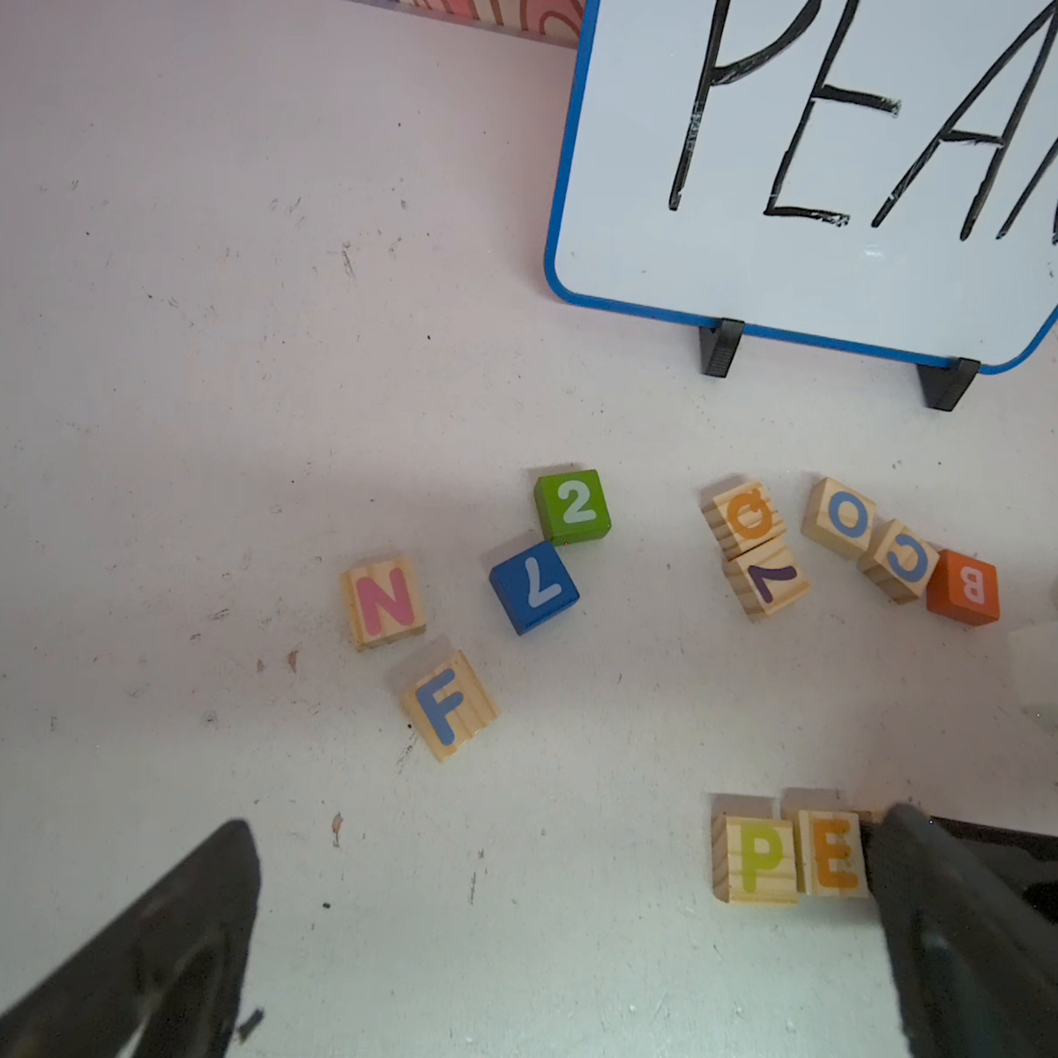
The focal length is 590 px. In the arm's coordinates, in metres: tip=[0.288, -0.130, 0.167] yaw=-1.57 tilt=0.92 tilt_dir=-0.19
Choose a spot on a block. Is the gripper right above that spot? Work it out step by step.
Block: at (536, 592)
Spot straight below the gripper: (449, 830)
Gap right in the picture ~ 0.030 m
Gap up in the picture ~ 0.087 m
Picture right, in the arm's axes = (cos(yaw), sin(yaw)) = (cos(-1.57), sin(-1.57)) = (0.001, -1.000)
Picture up, in the arm's axes = (-sin(yaw), cos(yaw)) = (1.000, 0.001)
Move = gap right * picture right + gap up * picture up = 0.030 * (0.001, -1.000) + 0.087 * (1.000, 0.001) = (0.087, -0.030) m
New position = tip + move = (0.288, -0.130) + (0.087, -0.030) = (0.375, -0.160) m
Distance to move = sqrt(0.087**2 + (-0.030)**2) = 0.092 m
Lined up (within 0.02 m)? 0.092 >= 0.02, so no
